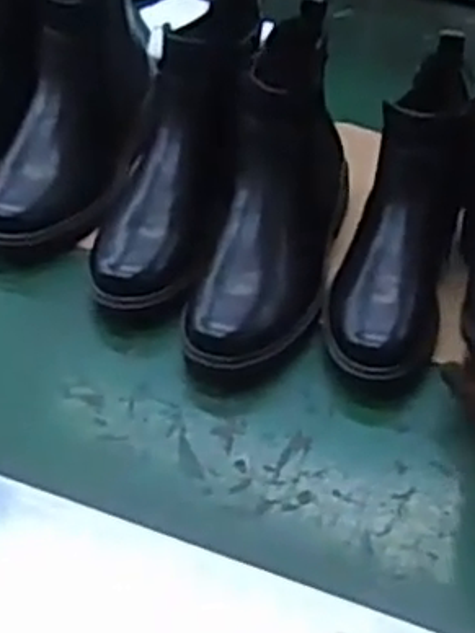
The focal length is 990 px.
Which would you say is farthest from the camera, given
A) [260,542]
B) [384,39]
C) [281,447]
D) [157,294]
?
[384,39]

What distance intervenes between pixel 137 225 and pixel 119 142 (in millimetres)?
121

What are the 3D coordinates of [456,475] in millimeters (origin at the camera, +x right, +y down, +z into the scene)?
(153, 111, 679)

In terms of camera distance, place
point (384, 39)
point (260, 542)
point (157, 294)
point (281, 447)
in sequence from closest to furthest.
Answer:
1. point (260, 542)
2. point (281, 447)
3. point (157, 294)
4. point (384, 39)

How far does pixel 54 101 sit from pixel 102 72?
4.6 centimetres

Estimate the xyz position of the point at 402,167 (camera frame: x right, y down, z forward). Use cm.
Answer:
(12.2, -10.9, 73.5)

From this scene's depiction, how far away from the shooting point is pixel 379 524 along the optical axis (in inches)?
25.72

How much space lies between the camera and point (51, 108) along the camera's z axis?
0.85 m

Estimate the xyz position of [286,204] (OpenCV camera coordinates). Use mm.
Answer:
(37, -83, 754)

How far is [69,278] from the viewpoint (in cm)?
84.2

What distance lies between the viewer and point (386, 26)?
113.2 cm

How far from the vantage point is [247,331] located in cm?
74.6

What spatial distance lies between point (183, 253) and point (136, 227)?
42 mm

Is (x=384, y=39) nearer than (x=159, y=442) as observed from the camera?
No

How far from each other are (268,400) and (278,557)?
14.5 cm

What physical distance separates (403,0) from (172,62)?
42.5cm

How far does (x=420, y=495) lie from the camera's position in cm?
67.1

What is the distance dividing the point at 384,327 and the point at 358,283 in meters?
0.04

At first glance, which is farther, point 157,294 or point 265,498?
point 157,294

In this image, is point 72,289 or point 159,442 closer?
point 159,442

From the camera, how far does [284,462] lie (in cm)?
69.2

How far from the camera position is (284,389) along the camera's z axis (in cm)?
74.2

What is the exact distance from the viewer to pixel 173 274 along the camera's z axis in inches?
31.33
